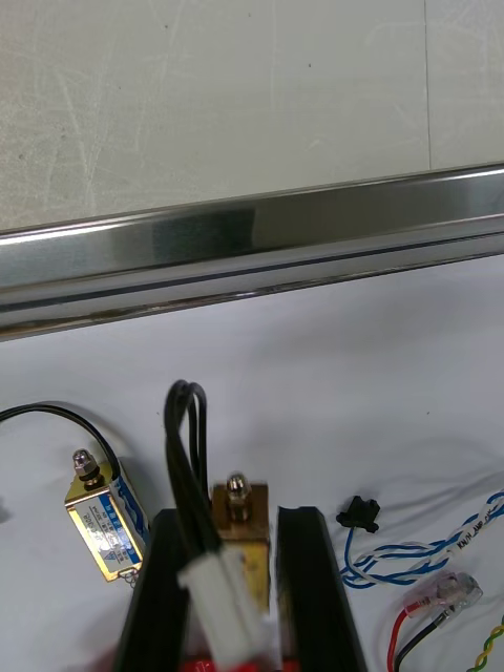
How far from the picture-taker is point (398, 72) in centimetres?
11.0

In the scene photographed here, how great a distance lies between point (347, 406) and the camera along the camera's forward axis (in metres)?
0.130

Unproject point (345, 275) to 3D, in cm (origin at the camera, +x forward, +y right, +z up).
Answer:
(12.1, 3.0, 1.5)

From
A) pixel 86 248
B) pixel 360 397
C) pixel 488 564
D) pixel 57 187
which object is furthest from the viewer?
pixel 488 564

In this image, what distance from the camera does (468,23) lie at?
10.9 centimetres

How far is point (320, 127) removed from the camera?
111 mm

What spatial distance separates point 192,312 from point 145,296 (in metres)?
0.016

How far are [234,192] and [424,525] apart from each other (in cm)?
13.0

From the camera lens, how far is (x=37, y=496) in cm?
12.6

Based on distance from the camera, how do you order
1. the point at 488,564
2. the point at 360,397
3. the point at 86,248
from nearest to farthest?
the point at 86,248
the point at 360,397
the point at 488,564

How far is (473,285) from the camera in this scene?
0.125 m

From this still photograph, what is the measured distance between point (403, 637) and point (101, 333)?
0.160 m

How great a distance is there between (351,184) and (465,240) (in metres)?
0.048

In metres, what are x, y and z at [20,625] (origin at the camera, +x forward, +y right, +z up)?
(0.137, -0.074, -0.101)

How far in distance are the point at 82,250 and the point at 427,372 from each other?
0.107 metres

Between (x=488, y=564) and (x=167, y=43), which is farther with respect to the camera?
(x=488, y=564)

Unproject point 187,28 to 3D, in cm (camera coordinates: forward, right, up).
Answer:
(10.3, -1.4, 7.5)

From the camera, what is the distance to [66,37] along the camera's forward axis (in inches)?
3.96

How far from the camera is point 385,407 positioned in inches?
5.19

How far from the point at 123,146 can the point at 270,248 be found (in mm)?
53

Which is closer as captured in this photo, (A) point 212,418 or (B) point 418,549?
(A) point 212,418

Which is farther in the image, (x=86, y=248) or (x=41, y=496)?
(x=41, y=496)

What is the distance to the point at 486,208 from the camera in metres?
0.092
